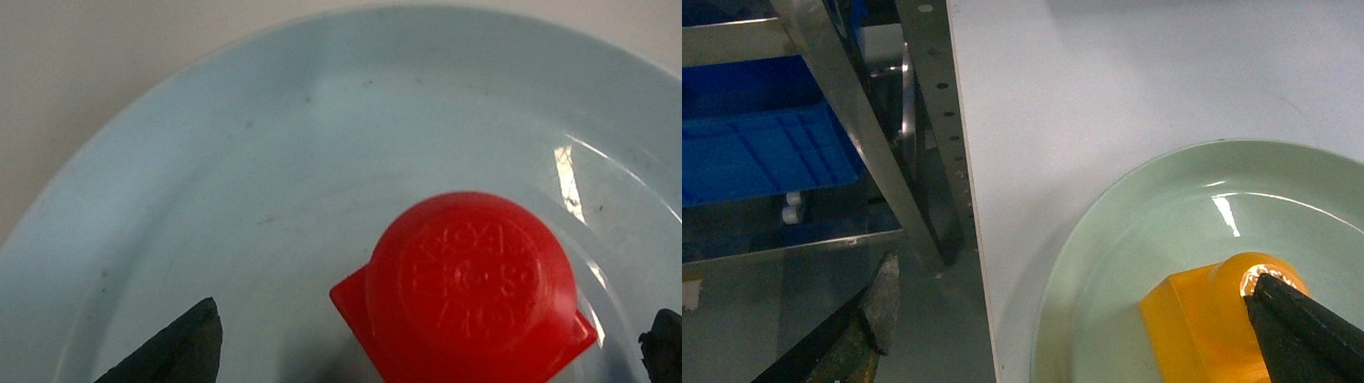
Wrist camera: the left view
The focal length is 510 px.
How far forward, along the gripper's axis, is the pale-blue plate near [224, 169] from the tips of the jaws?
1. 4.0 cm
2. 1.8 cm
3. 2.7 cm
1
Is the pale-blue plate near [224, 169] located at the right of the gripper, in this picture?
1. Yes
2. No
2
How long is a straight line from the fingertips to the red block near [468, 314]?
1. 0.7 cm
2. 1.5 cm
3. 2.9 cm
4. 6.0 cm
3
Vertical offset of the pale-blue plate near [224, 169] w.r.t. gripper axis, gripper frame. Use cm.
Up by 1.3 cm.
